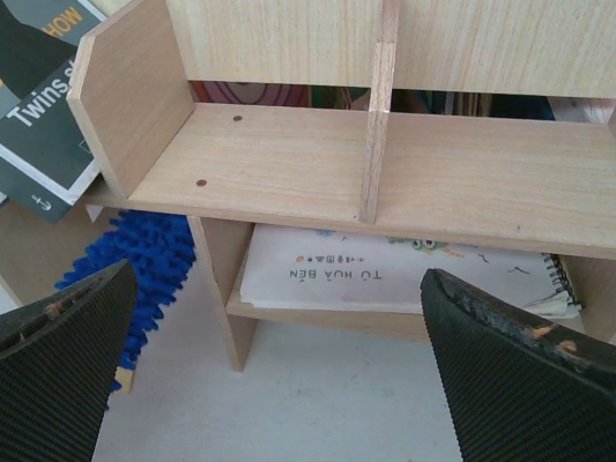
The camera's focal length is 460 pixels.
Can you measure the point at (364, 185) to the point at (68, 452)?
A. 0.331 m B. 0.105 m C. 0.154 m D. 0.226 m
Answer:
D.
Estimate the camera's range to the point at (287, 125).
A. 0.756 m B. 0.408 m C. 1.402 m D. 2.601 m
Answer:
B.
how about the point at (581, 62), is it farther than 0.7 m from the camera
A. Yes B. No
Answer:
B.
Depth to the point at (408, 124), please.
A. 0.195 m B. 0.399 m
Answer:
B.
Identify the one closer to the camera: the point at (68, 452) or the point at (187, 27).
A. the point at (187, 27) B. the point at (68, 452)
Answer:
B.
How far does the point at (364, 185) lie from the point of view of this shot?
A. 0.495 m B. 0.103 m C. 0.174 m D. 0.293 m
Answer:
D.
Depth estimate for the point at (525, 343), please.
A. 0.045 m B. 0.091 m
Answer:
B.
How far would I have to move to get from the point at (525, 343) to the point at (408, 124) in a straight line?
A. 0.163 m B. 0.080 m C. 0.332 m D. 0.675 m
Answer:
C.
